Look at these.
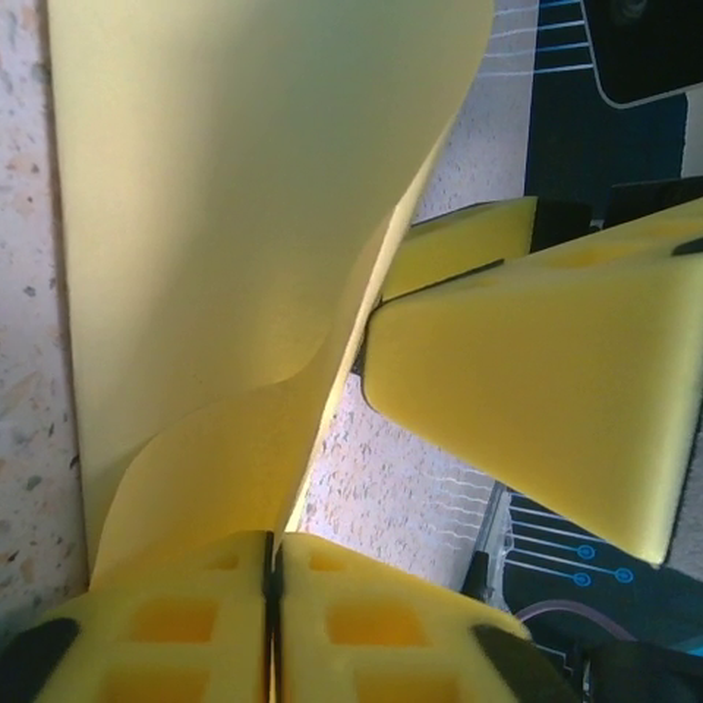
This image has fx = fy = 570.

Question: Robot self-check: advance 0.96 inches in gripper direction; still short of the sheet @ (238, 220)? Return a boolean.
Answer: false

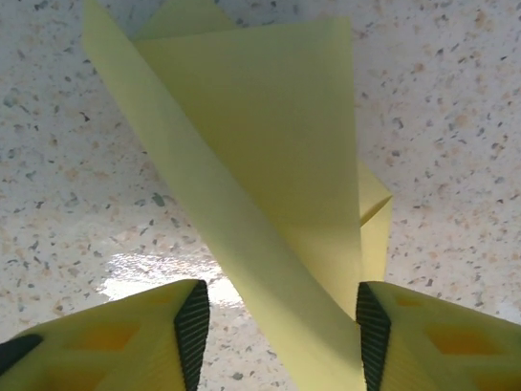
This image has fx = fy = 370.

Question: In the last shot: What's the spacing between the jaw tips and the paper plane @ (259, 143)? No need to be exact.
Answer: 2 inches

